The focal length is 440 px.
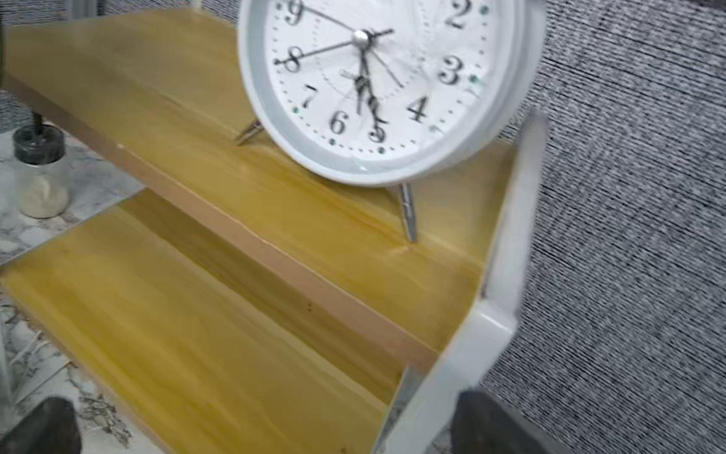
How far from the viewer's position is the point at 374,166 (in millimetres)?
167

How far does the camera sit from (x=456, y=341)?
13.8cm

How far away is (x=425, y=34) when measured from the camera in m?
0.150

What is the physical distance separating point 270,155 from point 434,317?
100mm

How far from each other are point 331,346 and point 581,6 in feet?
1.182

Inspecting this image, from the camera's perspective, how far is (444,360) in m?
0.141

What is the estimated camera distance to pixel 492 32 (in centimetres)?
14.3

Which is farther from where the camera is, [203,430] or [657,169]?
[657,169]

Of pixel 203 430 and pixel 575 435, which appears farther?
pixel 575 435

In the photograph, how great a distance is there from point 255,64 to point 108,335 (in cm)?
23.5

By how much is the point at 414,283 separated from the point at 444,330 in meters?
0.020

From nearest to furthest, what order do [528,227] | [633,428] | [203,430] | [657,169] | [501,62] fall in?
1. [501,62]
2. [528,227]
3. [203,430]
4. [657,169]
5. [633,428]

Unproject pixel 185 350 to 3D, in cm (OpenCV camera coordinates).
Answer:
(-13.3, 8.6, 31.5)

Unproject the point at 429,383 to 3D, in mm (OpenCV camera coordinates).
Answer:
(18, 44, 147)

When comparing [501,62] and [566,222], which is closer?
[501,62]

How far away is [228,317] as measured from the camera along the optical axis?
1.150 ft

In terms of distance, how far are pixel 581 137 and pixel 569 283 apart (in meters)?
0.154

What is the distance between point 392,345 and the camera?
0.517ft

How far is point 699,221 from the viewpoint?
47.1 cm

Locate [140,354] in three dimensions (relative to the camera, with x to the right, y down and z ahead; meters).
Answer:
(-0.161, 0.086, 0.299)

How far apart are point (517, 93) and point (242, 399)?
255 mm

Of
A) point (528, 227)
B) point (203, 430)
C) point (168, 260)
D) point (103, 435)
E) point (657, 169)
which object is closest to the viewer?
point (528, 227)

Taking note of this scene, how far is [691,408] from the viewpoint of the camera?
0.543 metres
